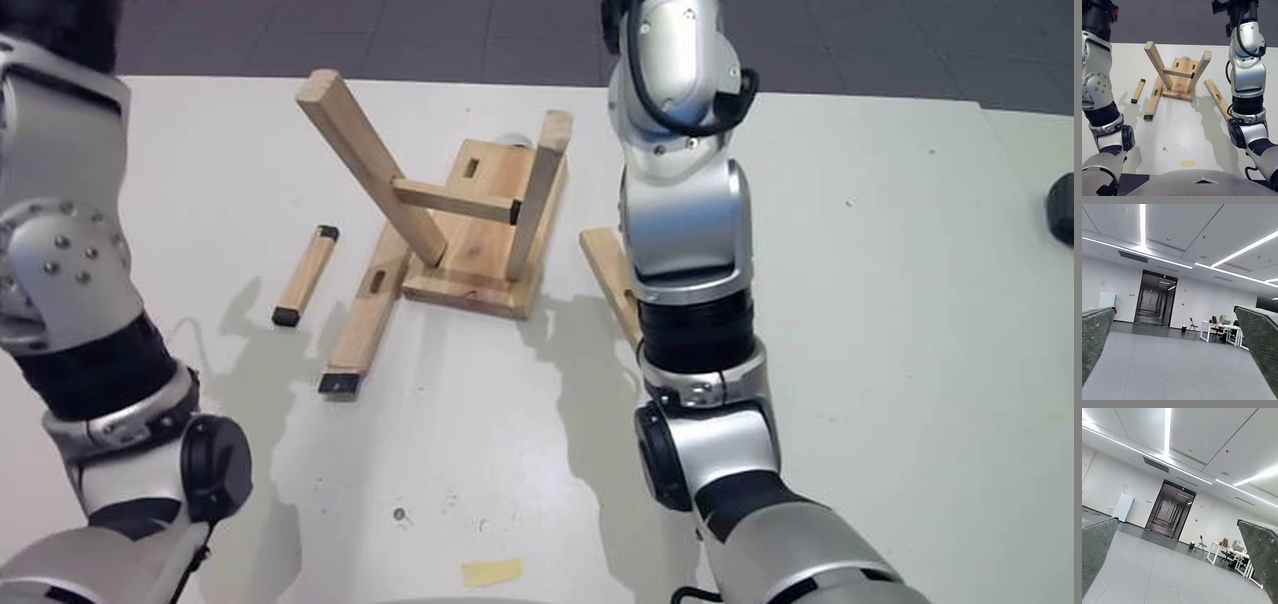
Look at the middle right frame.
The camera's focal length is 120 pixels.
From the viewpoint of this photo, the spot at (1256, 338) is 2.9 inches away.
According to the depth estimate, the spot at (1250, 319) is 3.0 inches from the camera.
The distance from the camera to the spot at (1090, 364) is 2.6 inches.
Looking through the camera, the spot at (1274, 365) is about 2.5 inches away.
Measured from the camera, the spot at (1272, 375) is 2.6 inches away.
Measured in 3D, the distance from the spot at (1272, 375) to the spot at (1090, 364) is 3.9 inches.
